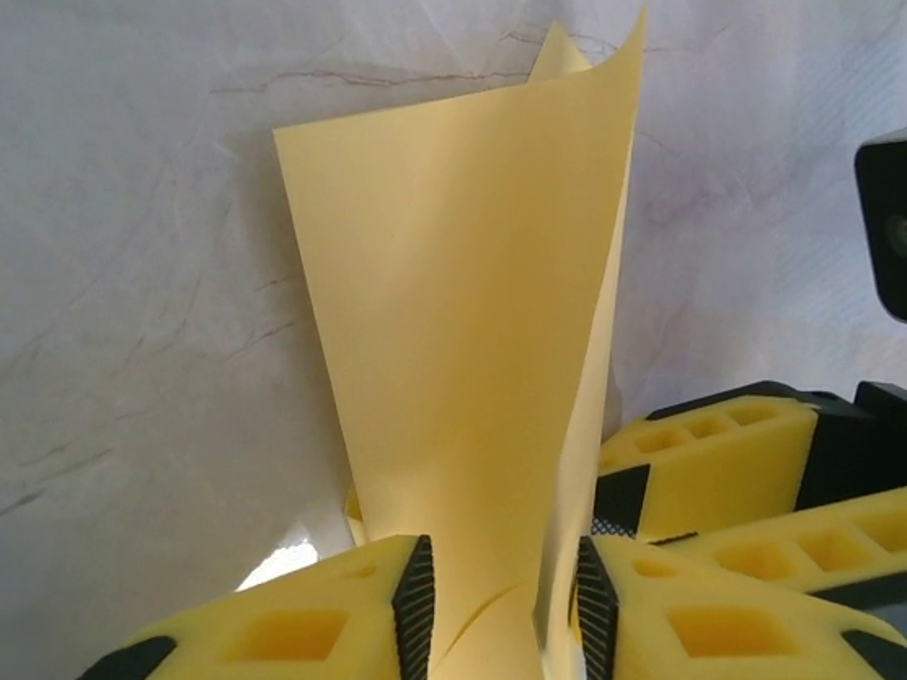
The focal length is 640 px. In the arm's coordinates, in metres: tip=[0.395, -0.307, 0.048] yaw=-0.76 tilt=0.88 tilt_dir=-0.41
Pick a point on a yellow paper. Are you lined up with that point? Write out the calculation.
Yellow paper: at (460, 220)
Spot straight below the gripper: (400, 518)
Gap right in the image: about 0.014 m
Gap up in the image: about 0.049 m
Image right, in the arm's axes = (cos(yaw), sin(yaw)) = (cos(-0.76), sin(-0.76)) = (0.725, -0.689)
Image up, in the arm's axes = (-sin(yaw), cos(yaw)) = (0.689, 0.725)
Move = gap right * image right + gap up * image up = 0.014 * (0.725, -0.689) + 0.049 * (0.689, 0.725) = (0.044, 0.026) m
New position = tip + move = (0.395, -0.307) + (0.044, 0.026) = (0.439, -0.281) m
Length of the move = sqrt(0.044^2 + 0.026^2) = 0.051 m
Lined up (within 0.02 m)? 0.051 >= 0.02, so no
